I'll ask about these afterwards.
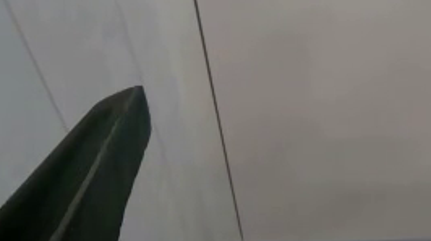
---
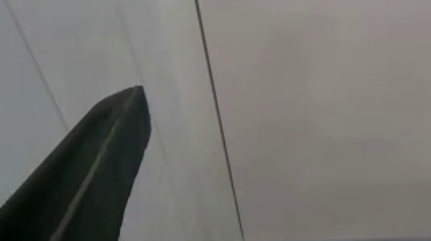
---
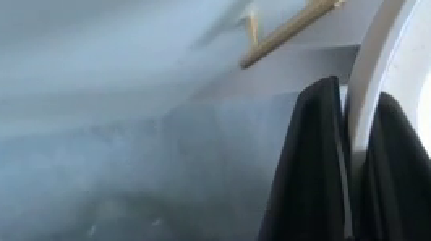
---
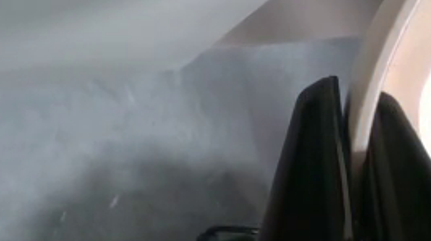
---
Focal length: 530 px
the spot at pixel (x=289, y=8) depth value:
0.696 meters
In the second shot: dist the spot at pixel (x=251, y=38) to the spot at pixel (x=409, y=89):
0.169 meters
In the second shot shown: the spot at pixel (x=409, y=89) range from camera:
0.520 meters
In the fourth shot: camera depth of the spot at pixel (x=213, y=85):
0.805 meters
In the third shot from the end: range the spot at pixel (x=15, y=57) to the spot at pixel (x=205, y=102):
0.340 meters
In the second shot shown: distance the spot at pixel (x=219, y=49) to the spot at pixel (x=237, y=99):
0.066 meters
